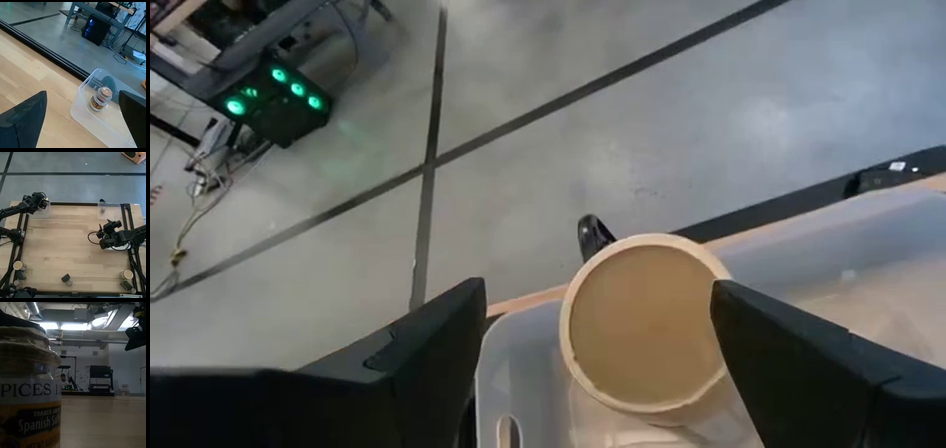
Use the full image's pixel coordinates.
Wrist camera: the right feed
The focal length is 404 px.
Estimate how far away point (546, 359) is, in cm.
21.3
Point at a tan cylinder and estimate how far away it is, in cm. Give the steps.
Position in the image: (642, 320)
Edge pixels: (642, 414), (646, 235)
Size in the image = √((646 − 642)² + (414 − 235)²) = 179 px
Actual size ≈ 5.7 cm
Distance = focal length × actual size ÷ size in the image = 404 × 5.7 ÷ 179 = 12.9 cm
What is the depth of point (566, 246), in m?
1.344
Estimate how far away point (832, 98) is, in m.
1.161
